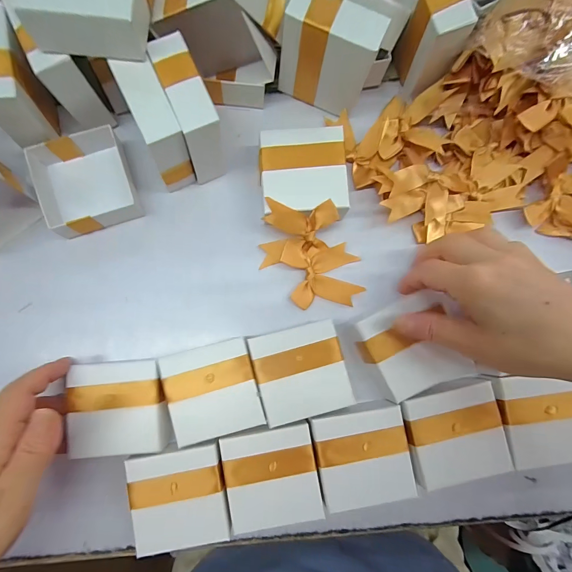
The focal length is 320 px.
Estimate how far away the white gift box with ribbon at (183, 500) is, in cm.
25.0
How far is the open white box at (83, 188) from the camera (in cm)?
26.8
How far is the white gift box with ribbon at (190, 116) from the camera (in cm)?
24.4
